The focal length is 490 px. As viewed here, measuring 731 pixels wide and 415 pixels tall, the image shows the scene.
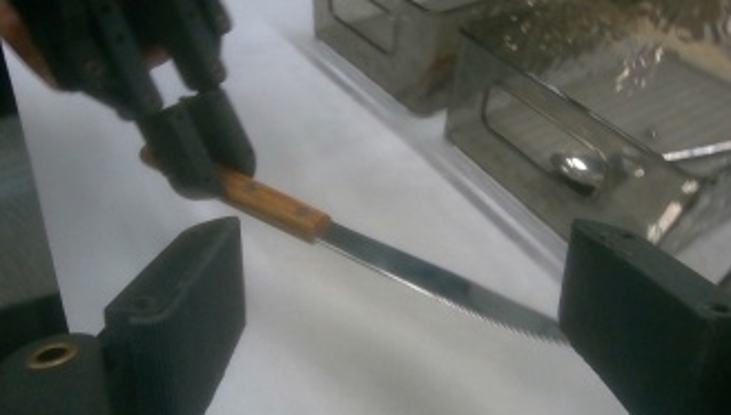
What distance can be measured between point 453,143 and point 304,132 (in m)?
0.100

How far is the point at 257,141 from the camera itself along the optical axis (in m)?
0.318

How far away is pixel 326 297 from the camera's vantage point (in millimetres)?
237

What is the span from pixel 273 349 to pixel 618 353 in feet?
0.534

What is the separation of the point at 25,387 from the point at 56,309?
38.0cm

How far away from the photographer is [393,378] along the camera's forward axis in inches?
8.29

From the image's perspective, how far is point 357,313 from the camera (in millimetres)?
232

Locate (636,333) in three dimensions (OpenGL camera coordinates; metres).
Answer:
(0.044, -0.021, -0.079)

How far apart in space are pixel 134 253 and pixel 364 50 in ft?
0.719

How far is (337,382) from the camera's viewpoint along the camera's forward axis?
0.681 feet

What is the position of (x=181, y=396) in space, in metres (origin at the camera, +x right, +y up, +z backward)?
(-0.026, -0.027, -0.068)

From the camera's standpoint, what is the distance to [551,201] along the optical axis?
0.266m

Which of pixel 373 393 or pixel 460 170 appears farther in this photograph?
pixel 460 170

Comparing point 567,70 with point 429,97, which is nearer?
point 429,97

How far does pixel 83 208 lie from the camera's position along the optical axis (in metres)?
0.270

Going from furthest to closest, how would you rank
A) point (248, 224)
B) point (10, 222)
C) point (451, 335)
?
point (10, 222) > point (248, 224) > point (451, 335)

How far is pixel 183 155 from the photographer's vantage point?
0.191m
